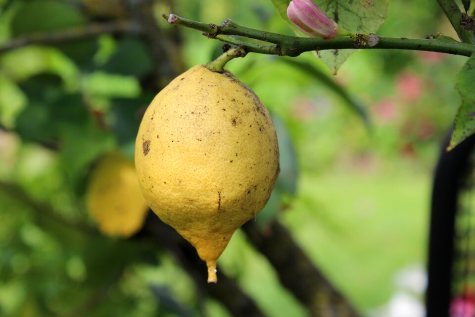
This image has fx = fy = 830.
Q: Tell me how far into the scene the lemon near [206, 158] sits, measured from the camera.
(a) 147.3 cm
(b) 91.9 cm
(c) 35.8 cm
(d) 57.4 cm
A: (c) 35.8 cm
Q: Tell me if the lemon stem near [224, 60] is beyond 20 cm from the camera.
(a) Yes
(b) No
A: (a) Yes
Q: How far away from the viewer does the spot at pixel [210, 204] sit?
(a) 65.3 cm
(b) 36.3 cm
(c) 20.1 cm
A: (b) 36.3 cm
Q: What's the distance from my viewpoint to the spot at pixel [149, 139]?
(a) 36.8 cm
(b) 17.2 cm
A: (a) 36.8 cm
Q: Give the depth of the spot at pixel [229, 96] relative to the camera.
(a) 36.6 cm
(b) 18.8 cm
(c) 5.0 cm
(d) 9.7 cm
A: (a) 36.6 cm
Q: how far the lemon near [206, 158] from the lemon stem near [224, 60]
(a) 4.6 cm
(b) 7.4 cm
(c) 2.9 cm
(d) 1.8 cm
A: (a) 4.6 cm
